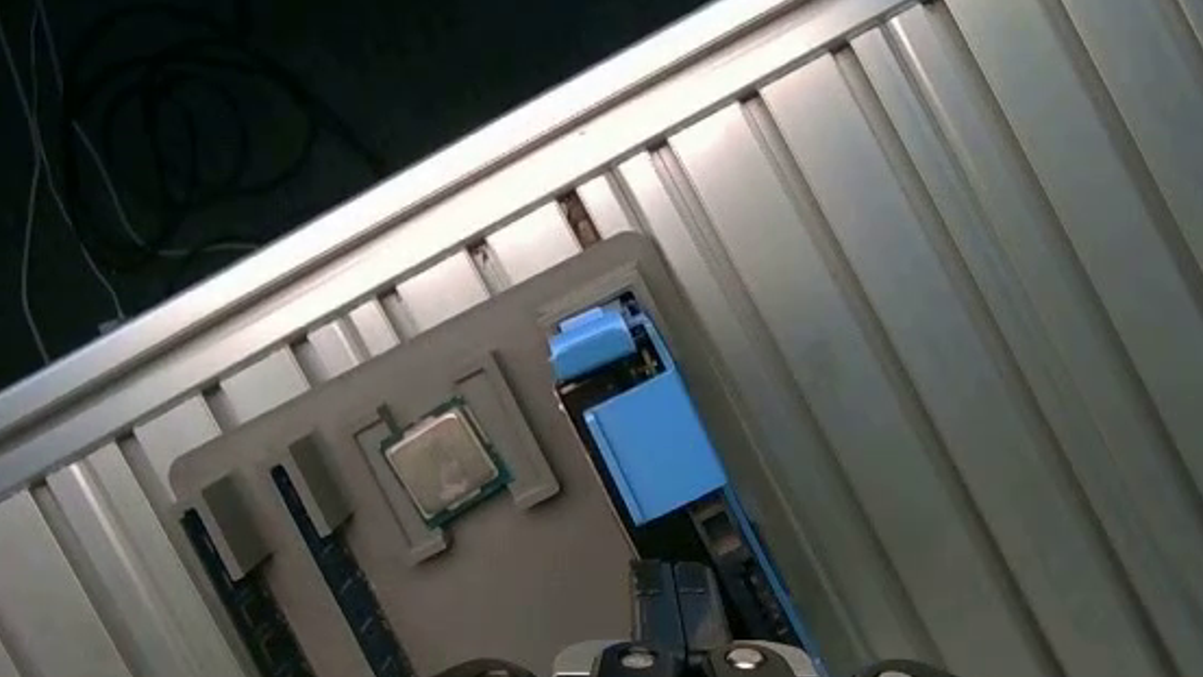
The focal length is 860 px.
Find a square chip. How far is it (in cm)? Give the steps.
Pixel: (442, 462)
Edges: (418, 422), (469, 503)
Apparent size = √((469 − 418)² + (503 − 422)²) = 96 px
True size ≈ 3.5 cm
Distance = focal length × true size ÷ apparent size = 860 × 3.5 ÷ 96 = 31.4 cm
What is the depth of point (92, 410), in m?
0.34
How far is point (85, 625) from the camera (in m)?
0.34
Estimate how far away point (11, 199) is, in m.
1.17
